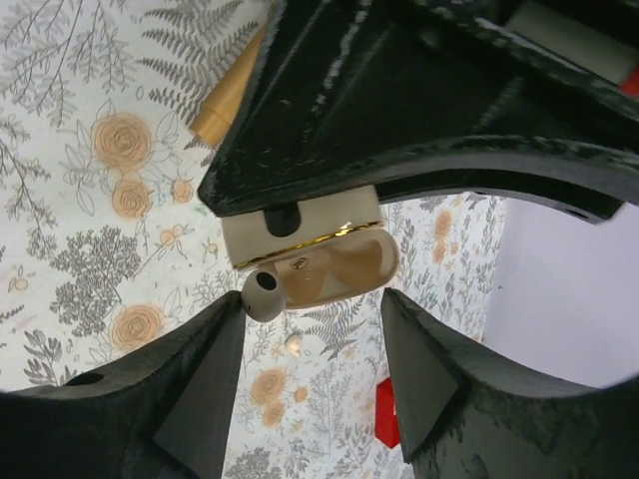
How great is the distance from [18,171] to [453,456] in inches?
11.61

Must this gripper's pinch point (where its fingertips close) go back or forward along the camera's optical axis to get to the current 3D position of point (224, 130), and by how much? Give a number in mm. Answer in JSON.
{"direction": "forward", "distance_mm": 169}

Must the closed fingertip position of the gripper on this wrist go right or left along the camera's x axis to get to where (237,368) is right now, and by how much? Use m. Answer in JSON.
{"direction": "left", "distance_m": 0.023}

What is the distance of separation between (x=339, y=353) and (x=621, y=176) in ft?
1.53

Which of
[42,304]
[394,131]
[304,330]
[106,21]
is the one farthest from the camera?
[304,330]

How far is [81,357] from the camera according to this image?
1.055ft

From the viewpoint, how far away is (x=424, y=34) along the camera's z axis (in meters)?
0.11

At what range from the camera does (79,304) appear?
310 mm

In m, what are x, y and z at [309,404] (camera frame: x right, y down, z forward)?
(-0.013, 0.199, 0.516)

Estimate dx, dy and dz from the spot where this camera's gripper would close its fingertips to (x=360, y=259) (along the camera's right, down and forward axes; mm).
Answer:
(16, -13, 1)

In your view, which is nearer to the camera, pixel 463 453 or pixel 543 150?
pixel 463 453

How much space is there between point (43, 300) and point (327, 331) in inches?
11.58

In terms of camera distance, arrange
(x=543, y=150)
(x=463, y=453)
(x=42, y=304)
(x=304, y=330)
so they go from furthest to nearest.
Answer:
(x=304, y=330), (x=42, y=304), (x=543, y=150), (x=463, y=453)

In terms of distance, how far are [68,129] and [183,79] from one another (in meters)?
0.09

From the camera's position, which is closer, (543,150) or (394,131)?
(543,150)

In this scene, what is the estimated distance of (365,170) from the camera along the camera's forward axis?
112 millimetres

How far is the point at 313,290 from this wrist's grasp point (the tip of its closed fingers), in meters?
0.008

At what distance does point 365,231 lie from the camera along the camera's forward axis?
13.3 centimetres

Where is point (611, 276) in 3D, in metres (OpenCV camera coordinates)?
(0.428, 0.055, 0.631)

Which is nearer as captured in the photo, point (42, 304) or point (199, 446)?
point (199, 446)

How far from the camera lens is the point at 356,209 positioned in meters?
0.13

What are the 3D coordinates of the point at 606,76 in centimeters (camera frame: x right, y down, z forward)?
(6.2, -3.5, 9.3)

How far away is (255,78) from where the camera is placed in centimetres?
12.4

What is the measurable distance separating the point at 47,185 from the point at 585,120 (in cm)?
29.8

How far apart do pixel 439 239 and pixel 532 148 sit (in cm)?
52.3

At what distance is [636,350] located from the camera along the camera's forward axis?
62.4cm

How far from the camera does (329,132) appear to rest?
0.12m
